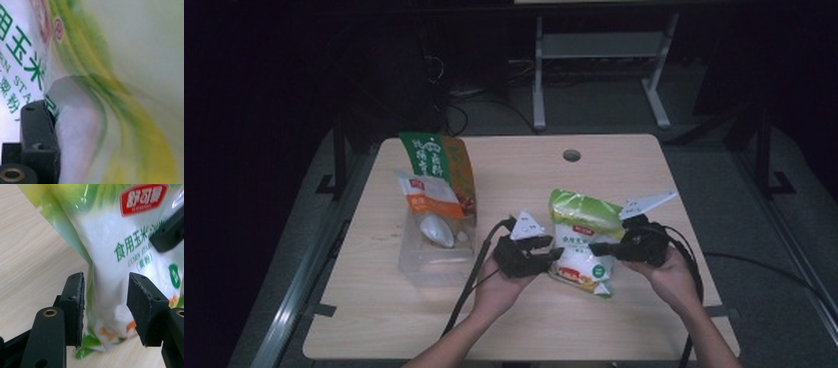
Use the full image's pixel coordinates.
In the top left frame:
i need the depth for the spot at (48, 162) 7.7 cm
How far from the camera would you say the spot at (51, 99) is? 9.5 cm
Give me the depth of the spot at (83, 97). 8.1 cm
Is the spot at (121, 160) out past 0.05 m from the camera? yes
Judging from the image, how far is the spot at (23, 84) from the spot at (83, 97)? 5.0 cm
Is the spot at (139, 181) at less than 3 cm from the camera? no
